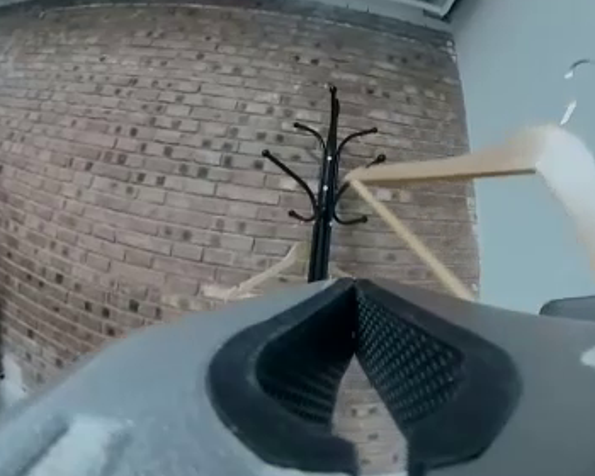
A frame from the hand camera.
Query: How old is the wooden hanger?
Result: Can't tell from the photo
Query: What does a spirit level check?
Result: Whether a surface is level
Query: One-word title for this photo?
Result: Brickwork
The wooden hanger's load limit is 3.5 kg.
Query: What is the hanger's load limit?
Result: 3.5 kg
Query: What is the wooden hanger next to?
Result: The wooden hanger is next to a black coat rack with curved hooks.
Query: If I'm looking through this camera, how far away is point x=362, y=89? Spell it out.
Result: Thirty-seven inches
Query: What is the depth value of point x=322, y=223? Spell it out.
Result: Twenty-eight inches
